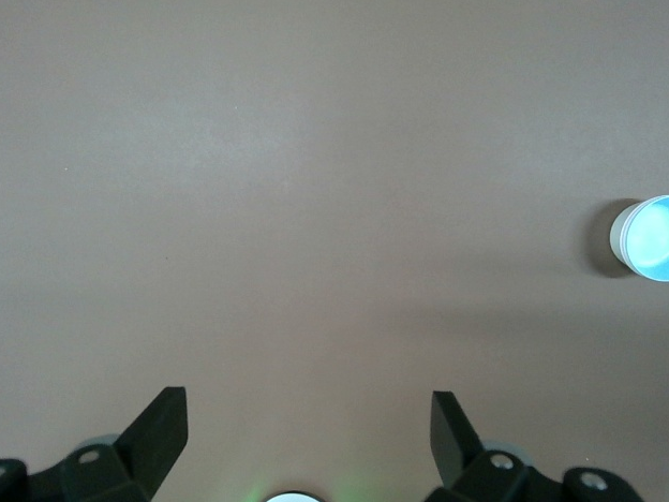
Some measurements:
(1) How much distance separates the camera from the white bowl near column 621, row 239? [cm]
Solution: I'd say 59 centimetres.
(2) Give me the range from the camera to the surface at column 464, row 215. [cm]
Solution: Somewhere near 63 centimetres.
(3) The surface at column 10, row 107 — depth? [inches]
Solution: Estimated at 25 inches.
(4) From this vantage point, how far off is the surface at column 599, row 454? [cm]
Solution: Looks like 67 centimetres.
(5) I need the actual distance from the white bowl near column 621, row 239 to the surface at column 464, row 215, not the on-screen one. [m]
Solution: I'd say 0.22 metres.
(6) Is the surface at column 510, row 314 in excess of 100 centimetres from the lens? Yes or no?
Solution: No.
